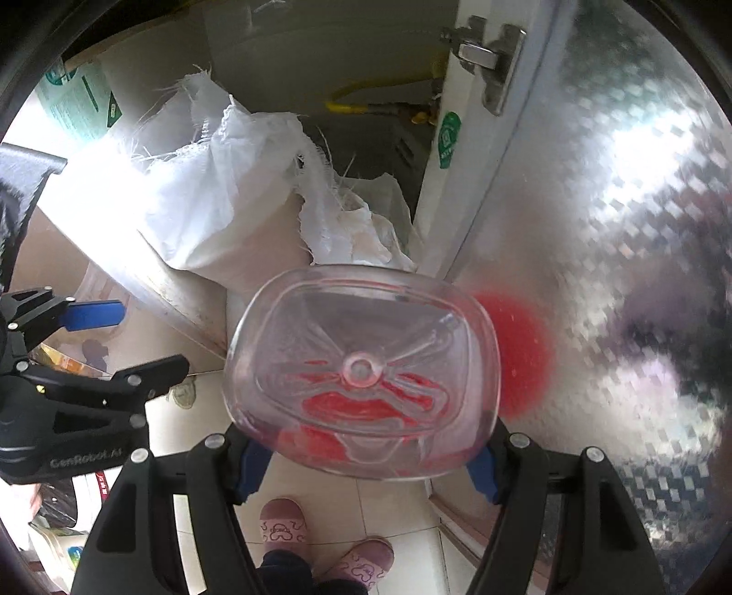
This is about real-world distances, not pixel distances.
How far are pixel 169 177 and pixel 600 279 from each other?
0.997ft

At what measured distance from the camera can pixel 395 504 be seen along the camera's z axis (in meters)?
0.51

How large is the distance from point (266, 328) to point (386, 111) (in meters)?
0.31

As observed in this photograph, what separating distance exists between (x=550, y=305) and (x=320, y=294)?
12.5cm

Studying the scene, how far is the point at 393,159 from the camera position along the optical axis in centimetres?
45.4

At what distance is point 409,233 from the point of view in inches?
13.62

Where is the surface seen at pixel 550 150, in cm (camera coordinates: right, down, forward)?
(8.8, -7.8, 9.7)

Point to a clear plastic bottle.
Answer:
(361, 366)

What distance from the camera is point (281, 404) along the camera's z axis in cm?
8.1

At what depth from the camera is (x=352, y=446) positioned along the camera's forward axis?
0.247 ft

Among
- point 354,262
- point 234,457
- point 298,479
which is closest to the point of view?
point 234,457

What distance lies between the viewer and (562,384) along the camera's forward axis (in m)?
0.13

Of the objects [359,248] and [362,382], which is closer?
[362,382]

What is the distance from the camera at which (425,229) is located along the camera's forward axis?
12.30 inches

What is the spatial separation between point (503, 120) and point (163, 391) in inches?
9.01

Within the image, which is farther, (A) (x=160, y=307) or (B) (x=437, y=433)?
(A) (x=160, y=307)

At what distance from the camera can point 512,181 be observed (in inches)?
5.43

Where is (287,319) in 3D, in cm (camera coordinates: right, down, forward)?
(-2.8, 0.3, 9.4)
